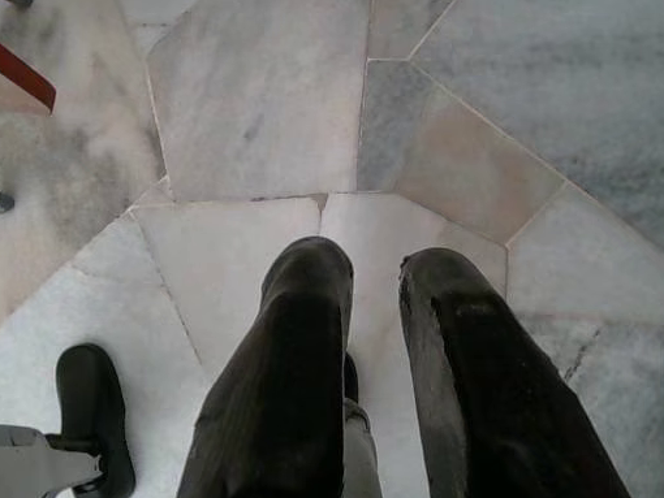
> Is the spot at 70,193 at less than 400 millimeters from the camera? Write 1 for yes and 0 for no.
0
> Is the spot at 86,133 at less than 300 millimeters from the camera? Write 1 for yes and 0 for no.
0
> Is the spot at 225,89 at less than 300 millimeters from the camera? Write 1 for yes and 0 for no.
0
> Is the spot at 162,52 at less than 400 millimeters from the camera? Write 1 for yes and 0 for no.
0
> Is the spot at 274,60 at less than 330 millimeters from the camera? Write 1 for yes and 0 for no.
0
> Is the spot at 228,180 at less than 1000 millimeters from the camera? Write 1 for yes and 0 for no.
1
